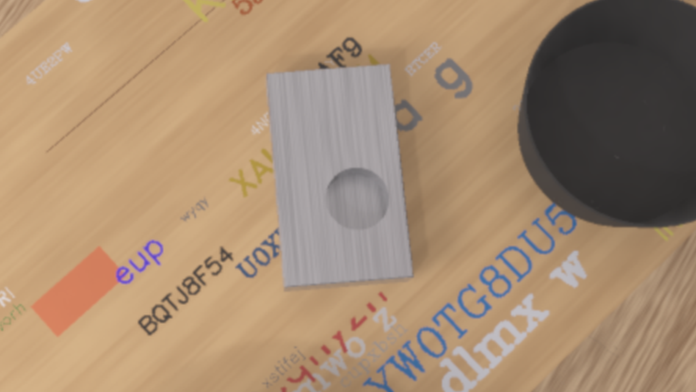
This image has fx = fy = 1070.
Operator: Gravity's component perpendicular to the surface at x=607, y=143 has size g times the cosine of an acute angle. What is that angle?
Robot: 0°.
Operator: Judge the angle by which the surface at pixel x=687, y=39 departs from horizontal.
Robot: 80°.
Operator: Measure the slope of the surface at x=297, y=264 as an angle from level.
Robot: 0°.
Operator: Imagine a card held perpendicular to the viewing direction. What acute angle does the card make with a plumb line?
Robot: 77°.
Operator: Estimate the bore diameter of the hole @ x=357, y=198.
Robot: 28 mm.
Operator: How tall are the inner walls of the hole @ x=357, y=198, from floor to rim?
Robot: 14 mm.
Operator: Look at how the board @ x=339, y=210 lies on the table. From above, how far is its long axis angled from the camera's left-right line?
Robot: 84°.
